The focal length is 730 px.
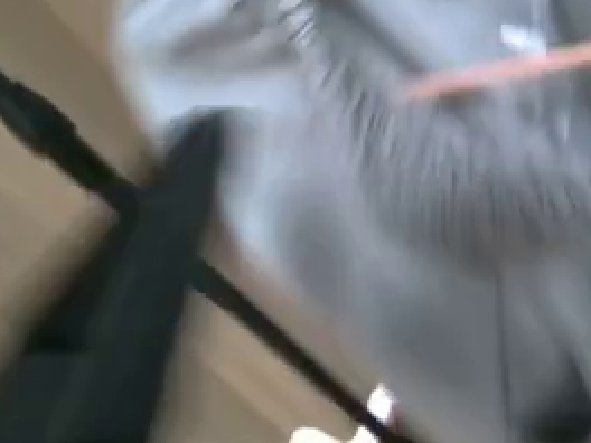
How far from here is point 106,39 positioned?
695 mm

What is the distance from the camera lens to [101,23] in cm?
68.3

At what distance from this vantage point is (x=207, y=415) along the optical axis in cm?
100.5

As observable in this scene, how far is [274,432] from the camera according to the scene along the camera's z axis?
1077mm

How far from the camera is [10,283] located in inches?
30.77

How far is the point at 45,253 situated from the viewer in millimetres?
776

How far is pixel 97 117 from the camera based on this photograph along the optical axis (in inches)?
29.30
